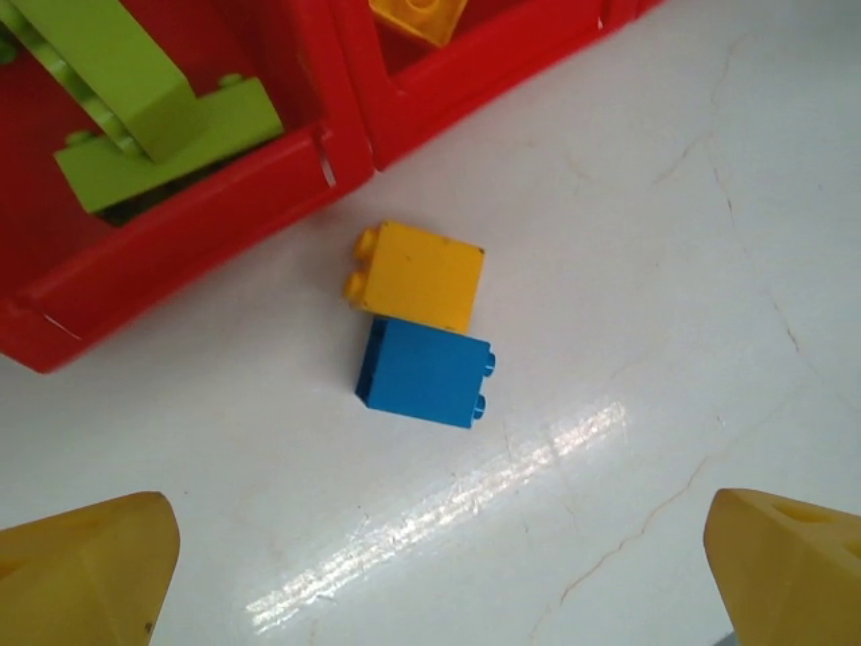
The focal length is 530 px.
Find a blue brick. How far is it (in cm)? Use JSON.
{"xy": [424, 374], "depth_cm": 18.3}
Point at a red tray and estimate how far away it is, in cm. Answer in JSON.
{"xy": [202, 218], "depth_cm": 15.5}
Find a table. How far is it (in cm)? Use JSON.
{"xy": [647, 202], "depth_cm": 24.3}
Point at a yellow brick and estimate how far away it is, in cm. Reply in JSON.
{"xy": [417, 276], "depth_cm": 18.2}
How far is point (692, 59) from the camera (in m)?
0.250
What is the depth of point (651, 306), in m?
0.243
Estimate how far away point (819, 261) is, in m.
0.270
